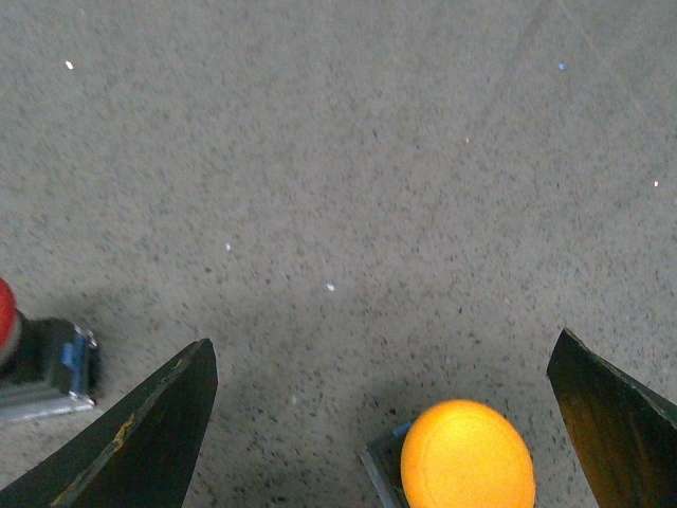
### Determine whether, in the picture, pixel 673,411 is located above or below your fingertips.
Below

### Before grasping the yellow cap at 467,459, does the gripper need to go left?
No

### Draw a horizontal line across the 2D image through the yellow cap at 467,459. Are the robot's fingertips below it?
No

